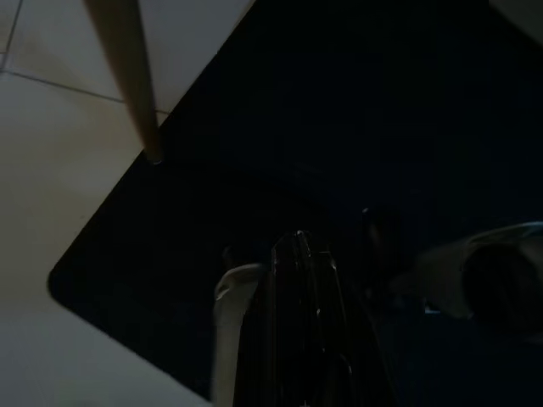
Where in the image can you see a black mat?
(355, 110)

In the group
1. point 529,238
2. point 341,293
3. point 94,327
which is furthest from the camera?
point 94,327

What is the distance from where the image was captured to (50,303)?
60.0cm

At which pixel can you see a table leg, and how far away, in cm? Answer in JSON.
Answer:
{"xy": [127, 77], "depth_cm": 36.7}

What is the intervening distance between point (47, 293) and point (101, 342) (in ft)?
0.43

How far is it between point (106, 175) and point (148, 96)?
0.27m

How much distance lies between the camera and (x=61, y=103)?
622mm

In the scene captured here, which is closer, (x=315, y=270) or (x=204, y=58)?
(x=315, y=270)

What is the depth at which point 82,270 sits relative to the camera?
1.994ft

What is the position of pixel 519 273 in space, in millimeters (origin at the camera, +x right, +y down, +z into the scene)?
(228, 61, 307)

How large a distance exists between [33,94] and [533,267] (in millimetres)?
801

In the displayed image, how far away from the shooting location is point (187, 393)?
2.055 ft

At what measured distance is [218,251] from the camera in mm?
632

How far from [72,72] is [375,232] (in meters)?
0.65

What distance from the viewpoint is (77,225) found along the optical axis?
0.61 m

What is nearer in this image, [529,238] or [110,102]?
[529,238]

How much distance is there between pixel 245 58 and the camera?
0.65 m

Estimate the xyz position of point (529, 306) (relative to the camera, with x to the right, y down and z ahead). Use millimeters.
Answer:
(232, 89, 301)

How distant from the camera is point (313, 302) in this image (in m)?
0.07
